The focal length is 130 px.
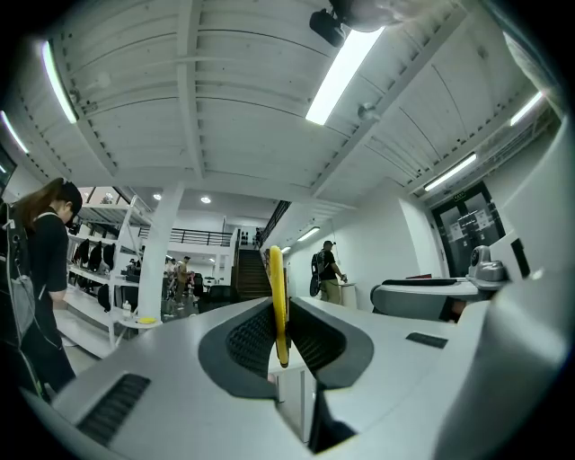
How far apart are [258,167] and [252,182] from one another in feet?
0.971

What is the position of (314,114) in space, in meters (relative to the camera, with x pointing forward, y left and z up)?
(0.986, -0.248, 1.039)

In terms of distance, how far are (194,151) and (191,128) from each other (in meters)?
0.337

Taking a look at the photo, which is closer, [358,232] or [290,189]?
[290,189]

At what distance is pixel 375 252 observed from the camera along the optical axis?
247.1 centimetres

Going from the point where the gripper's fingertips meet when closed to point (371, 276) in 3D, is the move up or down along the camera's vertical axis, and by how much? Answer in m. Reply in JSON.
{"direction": "down", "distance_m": 0.905}

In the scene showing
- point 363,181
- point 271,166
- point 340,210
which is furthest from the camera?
point 340,210

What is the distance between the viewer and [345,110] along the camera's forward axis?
1.204 m

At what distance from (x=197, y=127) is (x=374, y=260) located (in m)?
3.681

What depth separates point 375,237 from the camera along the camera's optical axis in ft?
8.228

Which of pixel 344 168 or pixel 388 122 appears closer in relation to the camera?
pixel 388 122

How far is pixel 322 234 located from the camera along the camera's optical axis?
168.18 inches

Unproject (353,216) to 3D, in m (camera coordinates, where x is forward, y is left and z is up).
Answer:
(3.127, -1.652, 0.328)

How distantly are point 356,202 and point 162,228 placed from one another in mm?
3785

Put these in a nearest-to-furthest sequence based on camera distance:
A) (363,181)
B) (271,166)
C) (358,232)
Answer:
(271,166) < (363,181) < (358,232)

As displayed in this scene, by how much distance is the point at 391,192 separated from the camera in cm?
222.1

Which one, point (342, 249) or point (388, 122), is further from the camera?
point (342, 249)

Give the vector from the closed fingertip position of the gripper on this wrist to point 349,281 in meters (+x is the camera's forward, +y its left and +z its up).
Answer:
(2.919, -1.525, -1.205)

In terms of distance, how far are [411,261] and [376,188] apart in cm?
163.3

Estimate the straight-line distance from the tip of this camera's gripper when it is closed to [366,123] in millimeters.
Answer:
2055

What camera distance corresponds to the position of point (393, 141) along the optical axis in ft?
4.936

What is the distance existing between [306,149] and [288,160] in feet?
1.087

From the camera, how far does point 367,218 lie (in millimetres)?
2750

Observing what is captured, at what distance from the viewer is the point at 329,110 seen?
93.5 centimetres

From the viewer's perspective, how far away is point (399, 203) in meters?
2.063

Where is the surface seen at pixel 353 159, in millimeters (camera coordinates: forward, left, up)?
(1933, -1095, 1156)

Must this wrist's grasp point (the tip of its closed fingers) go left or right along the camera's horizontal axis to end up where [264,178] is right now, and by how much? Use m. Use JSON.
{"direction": "left", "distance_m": 0.397}
